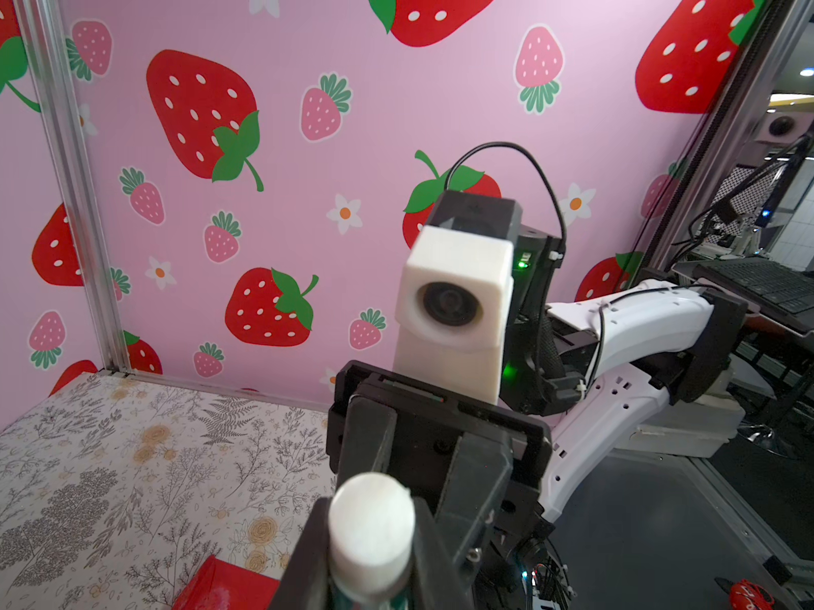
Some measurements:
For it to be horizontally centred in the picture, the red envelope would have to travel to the right.
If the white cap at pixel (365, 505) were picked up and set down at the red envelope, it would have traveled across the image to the left.
